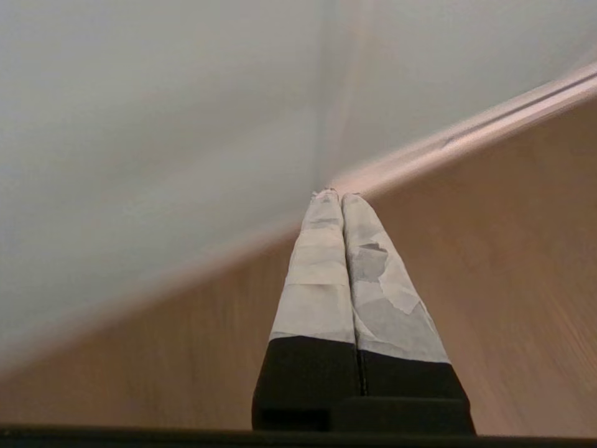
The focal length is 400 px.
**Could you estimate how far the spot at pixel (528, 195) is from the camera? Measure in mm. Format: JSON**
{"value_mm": 907}

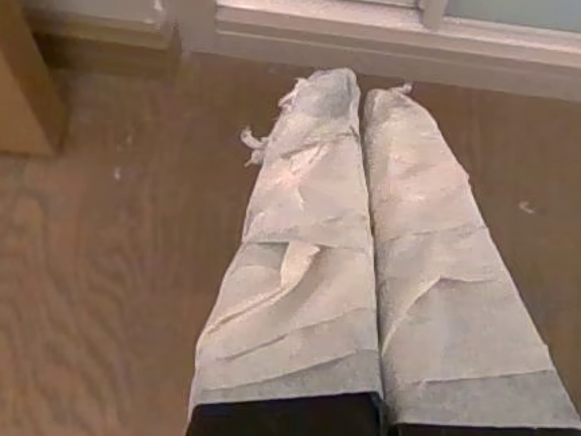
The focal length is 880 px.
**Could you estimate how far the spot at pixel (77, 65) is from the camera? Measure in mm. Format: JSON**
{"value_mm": 781}

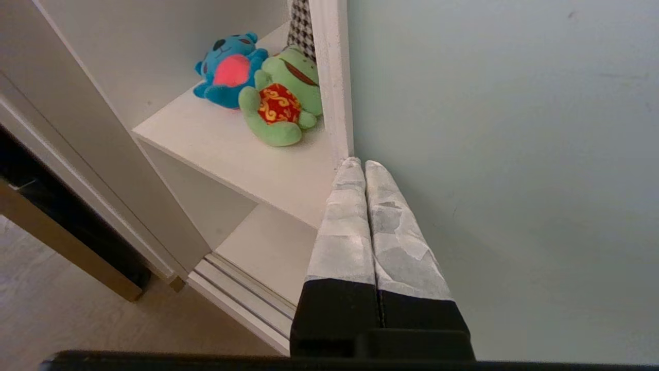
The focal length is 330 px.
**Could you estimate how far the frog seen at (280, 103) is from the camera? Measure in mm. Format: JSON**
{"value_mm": 498}

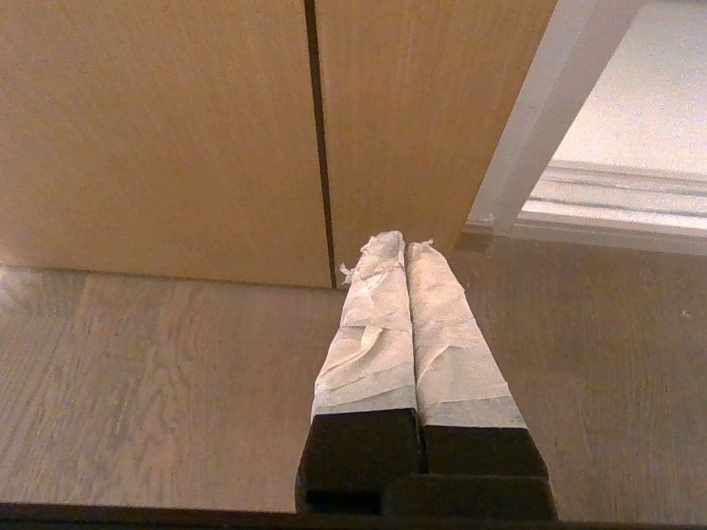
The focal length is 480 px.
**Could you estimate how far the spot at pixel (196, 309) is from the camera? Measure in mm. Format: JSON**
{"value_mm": 751}

